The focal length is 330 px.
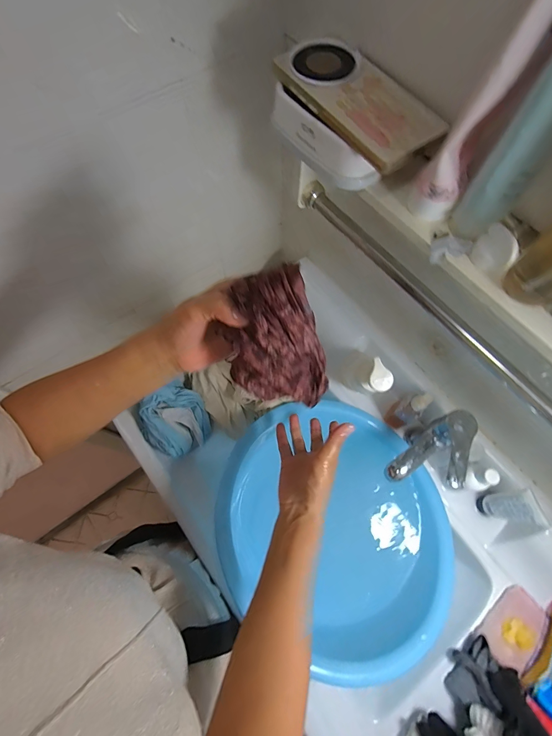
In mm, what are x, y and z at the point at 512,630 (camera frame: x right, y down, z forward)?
(357, 395, 496)

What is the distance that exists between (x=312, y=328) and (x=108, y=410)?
0.739 ft

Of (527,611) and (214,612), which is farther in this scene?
(527,611)

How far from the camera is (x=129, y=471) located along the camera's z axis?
131.6 centimetres

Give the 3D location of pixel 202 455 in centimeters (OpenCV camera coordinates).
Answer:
(-13.0, 15.5, 58.2)

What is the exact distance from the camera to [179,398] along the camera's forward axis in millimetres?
586

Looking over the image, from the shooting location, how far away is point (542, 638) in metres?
0.49

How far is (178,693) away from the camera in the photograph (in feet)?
0.74

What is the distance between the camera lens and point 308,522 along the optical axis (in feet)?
1.16

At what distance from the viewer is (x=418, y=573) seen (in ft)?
1.66

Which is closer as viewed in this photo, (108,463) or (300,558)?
(300,558)

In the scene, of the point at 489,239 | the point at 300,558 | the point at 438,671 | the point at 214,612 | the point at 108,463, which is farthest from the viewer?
the point at 108,463

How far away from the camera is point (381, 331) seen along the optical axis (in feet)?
2.01

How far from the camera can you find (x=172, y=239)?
1.698 ft

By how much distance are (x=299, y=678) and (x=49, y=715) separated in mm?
190

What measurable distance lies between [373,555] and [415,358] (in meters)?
0.34

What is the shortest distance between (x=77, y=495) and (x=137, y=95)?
4.385ft

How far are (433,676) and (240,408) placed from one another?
0.50 meters

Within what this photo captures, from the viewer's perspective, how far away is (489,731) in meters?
0.42

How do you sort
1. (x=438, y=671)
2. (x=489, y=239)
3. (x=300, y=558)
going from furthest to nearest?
(x=438, y=671)
(x=300, y=558)
(x=489, y=239)

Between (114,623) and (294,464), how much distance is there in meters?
0.25

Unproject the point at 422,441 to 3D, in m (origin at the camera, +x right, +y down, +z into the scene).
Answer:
(0.222, 0.112, 0.500)

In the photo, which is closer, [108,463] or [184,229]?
[184,229]
